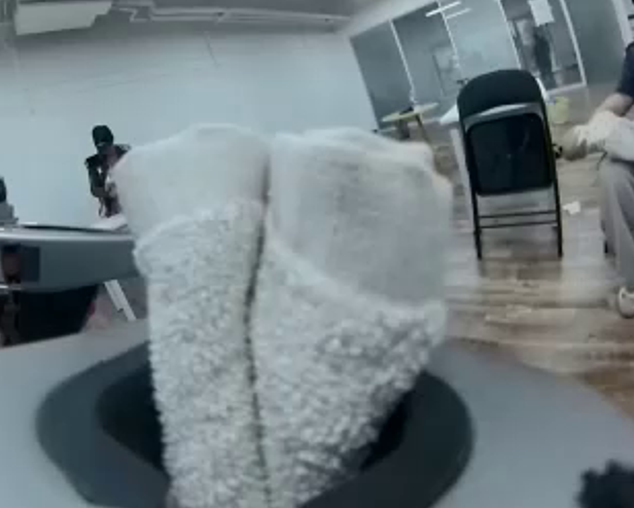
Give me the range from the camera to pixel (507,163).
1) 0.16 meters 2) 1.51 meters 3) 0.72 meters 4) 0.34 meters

2

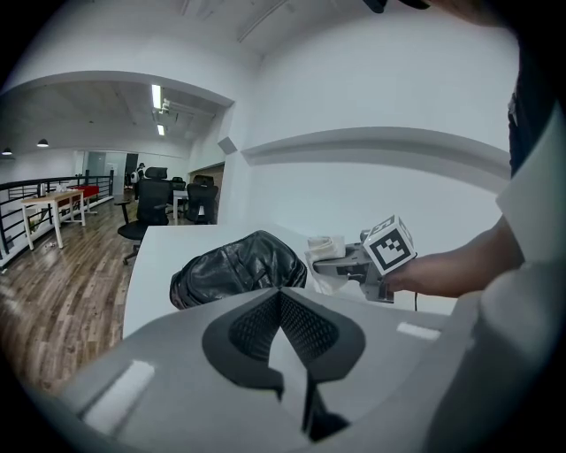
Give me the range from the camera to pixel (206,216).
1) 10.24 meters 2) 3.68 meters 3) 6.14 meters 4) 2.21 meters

4

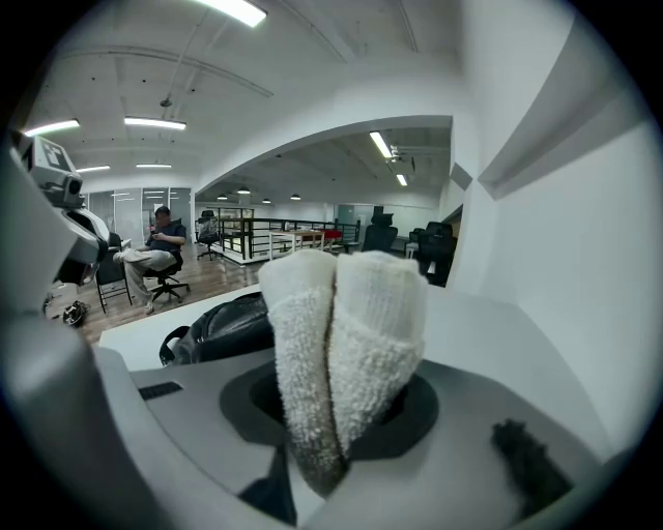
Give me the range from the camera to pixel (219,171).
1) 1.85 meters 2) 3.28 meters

2

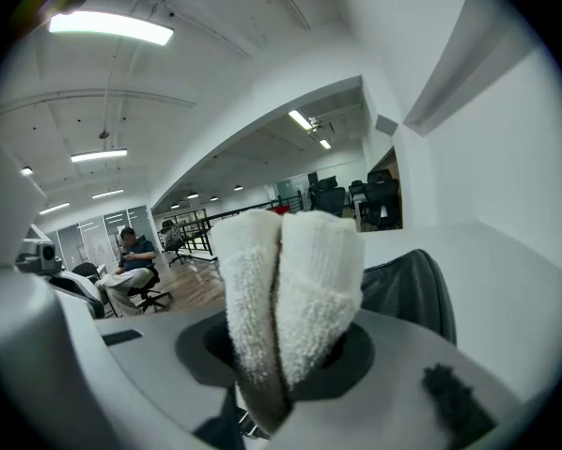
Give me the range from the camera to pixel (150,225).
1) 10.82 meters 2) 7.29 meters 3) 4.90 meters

3

